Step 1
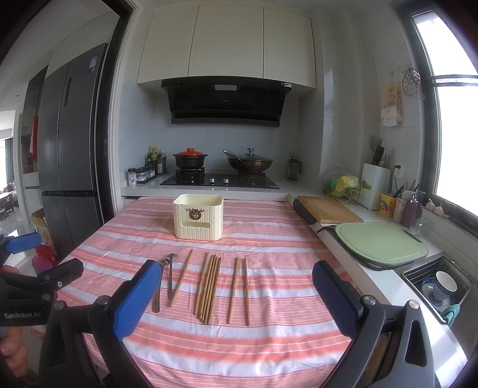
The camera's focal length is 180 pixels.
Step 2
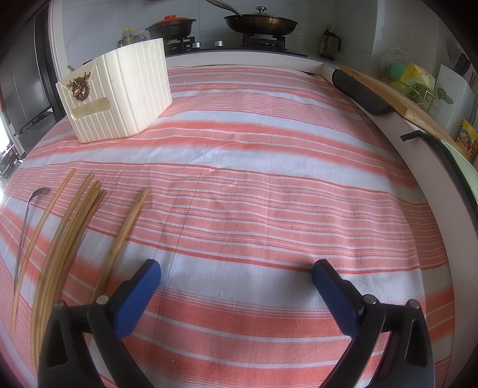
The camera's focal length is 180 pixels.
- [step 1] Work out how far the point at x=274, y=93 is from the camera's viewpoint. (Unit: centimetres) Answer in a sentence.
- I'd estimate 114 cm.
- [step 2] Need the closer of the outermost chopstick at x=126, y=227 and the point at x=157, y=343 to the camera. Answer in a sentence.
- The point at x=157, y=343 is nearer the lens.
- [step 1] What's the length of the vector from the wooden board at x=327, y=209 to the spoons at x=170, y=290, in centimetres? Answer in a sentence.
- I'd say 68 cm.
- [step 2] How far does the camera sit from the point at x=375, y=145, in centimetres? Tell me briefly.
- 20 cm.
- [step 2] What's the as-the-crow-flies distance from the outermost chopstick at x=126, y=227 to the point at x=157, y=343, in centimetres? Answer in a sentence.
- They're about 9 cm apart.
